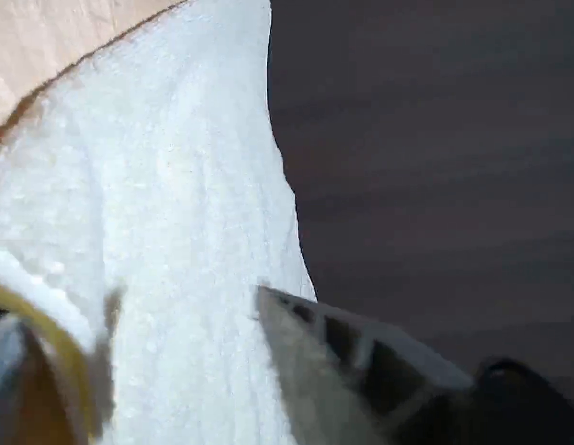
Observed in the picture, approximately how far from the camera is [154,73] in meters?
0.172

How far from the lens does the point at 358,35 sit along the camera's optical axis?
895 mm

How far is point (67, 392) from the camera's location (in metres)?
0.109

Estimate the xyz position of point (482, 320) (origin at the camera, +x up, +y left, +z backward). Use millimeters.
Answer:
(-229, -458, -1181)

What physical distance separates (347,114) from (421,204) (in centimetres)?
25.2

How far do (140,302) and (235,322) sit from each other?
3.89 inches

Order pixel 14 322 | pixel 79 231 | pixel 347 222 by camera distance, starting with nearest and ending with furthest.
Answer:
pixel 14 322
pixel 79 231
pixel 347 222

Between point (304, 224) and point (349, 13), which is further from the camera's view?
point (304, 224)

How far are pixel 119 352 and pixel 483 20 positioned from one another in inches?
36.35

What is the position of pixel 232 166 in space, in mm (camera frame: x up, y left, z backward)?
(30, 28, -261)

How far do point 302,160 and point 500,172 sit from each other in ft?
1.282

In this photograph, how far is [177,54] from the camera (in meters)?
0.196

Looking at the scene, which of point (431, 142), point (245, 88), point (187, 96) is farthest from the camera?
point (431, 142)

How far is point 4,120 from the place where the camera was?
0.107 meters

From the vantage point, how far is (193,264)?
0.197 m

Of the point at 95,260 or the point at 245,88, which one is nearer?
the point at 95,260

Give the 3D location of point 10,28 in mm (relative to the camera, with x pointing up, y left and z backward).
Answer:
(54, 75, -110)

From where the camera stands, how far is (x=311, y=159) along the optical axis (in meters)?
1.031

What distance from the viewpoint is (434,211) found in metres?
1.059

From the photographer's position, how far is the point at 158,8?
0.210 m

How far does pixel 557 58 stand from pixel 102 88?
3.156 ft

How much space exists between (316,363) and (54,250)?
2.43 inches

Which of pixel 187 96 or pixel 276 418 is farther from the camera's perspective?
pixel 276 418
